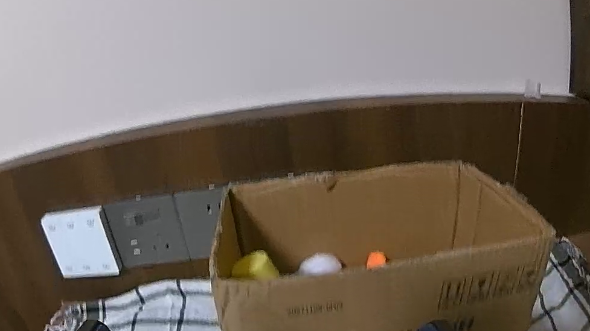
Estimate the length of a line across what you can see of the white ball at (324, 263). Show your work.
Real size ≈ 4.0 cm
Opposite edges: (301, 263), (341, 263)
Size in the image = 341 − 301 = 40 px
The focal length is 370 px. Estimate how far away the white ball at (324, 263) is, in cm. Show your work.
Depth = focal length × real size ÷ size in the image = 370 × 4.0 ÷ 40 = 37.0 cm
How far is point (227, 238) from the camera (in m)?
0.28
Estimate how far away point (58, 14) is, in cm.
32.8
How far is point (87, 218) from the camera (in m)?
0.39
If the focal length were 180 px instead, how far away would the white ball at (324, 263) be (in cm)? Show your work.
Depth = focal length × real size ÷ size in the image = 180 × 4.0 ÷ 40 = 18.0 cm
